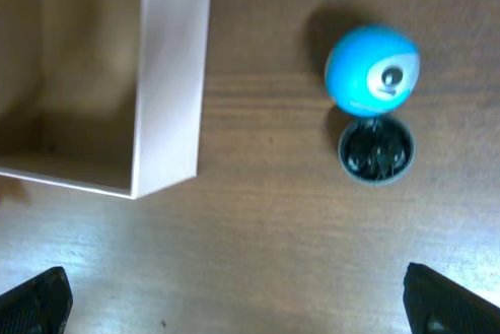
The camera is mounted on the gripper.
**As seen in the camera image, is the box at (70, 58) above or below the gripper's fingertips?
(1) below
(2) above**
2

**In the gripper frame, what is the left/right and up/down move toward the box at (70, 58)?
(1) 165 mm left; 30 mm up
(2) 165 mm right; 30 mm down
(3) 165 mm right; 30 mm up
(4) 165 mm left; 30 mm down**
1

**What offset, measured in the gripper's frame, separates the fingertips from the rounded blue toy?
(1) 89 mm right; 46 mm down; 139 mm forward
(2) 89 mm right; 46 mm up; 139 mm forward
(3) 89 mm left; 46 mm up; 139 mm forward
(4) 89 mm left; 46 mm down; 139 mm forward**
2

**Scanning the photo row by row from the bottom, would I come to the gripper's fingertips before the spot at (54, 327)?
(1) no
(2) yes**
1

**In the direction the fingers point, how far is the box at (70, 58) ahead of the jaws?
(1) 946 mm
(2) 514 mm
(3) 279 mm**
3

